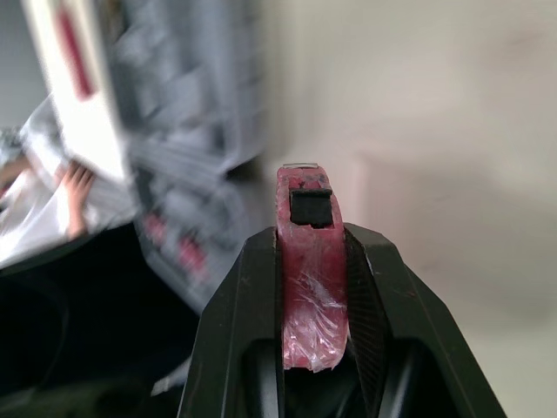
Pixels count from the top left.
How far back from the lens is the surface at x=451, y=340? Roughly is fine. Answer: 59 millimetres.
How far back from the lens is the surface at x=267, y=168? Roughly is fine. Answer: 168 millimetres.
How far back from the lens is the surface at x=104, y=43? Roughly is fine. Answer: 273 millimetres.
